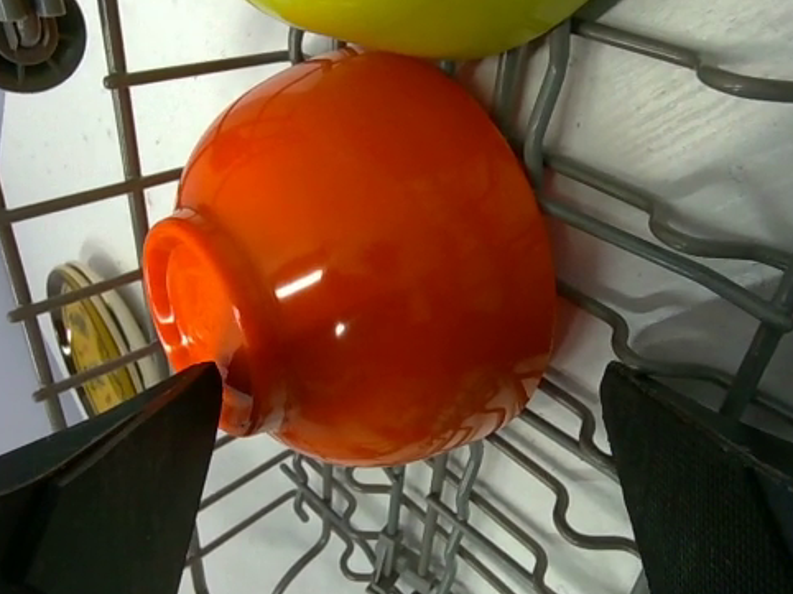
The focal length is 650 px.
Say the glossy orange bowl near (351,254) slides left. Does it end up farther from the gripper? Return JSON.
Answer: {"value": true}
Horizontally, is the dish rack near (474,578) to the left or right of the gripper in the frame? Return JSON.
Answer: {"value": "right"}
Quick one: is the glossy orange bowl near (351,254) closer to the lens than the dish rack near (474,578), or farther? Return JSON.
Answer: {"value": "closer"}
